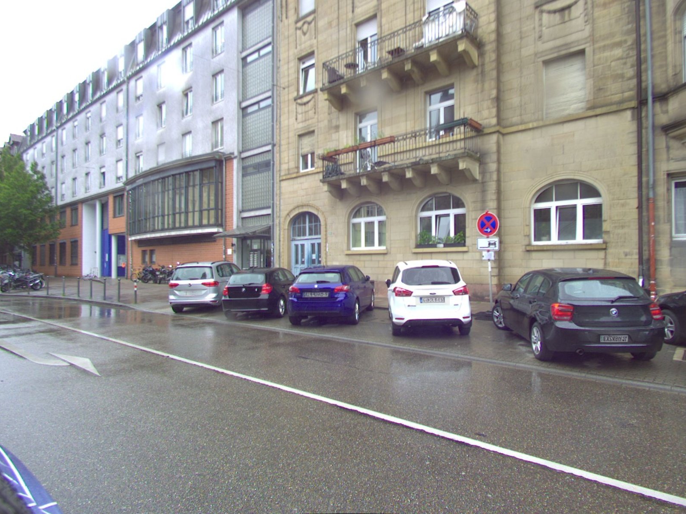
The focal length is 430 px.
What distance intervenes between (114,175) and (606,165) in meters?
35.5

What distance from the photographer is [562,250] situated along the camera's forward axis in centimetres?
1243

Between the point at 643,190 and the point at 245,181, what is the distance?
60.9ft

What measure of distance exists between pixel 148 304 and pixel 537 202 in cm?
1473

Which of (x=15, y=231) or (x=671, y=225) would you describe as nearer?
(x=671, y=225)

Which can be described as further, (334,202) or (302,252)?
(302,252)

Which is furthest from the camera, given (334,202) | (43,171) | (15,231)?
(43,171)

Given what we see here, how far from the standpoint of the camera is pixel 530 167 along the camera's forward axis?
42.9ft

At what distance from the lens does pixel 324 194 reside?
19.1 meters

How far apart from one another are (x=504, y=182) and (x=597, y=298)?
319 inches

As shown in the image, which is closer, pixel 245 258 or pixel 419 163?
pixel 419 163

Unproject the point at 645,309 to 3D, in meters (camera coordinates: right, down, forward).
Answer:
(4.20, 0.71, 5.86)

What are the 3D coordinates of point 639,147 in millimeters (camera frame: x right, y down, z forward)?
(7913, -2839, 11234)

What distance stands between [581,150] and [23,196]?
43.6m

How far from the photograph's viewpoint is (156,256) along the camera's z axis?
3017 cm

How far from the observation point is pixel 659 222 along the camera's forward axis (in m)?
10.9

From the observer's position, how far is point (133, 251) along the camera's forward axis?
32.7m

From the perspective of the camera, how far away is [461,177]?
559 inches

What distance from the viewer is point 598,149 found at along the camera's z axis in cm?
1183

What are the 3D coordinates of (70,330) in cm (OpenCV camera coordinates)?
(-670, 177, 1068)

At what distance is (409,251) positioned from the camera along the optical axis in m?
15.6

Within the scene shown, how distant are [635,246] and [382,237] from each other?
845cm

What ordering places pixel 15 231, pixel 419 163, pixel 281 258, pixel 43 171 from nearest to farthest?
1. pixel 419 163
2. pixel 281 258
3. pixel 15 231
4. pixel 43 171
